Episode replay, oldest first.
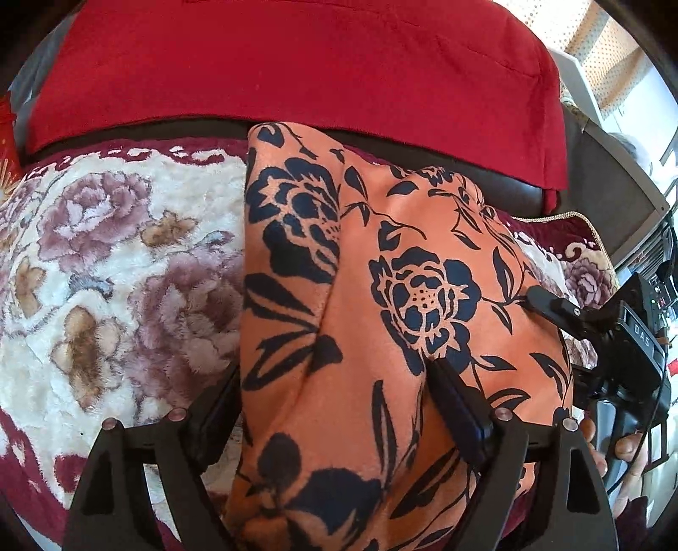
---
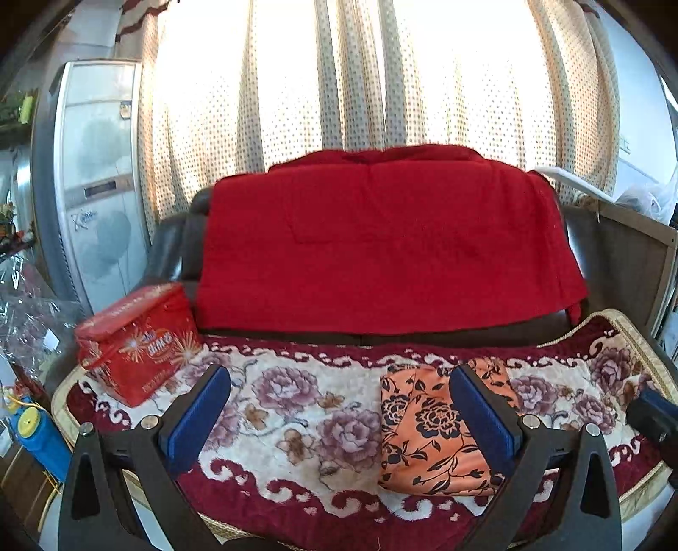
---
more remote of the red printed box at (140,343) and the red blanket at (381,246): The red blanket
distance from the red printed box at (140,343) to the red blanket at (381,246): 65.8 centimeters
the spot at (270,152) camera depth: 90.3 centimeters
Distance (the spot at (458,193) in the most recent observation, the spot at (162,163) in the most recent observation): 126.5 centimeters
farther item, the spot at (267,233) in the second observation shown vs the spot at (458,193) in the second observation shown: The spot at (267,233) in the second observation shown
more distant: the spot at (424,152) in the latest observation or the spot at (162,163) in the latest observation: The spot at (162,163) in the latest observation
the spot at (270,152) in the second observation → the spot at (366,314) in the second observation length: 73.6 centimeters
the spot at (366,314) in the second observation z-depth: 67.5 centimeters
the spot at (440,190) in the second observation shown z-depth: 67.2 centimeters
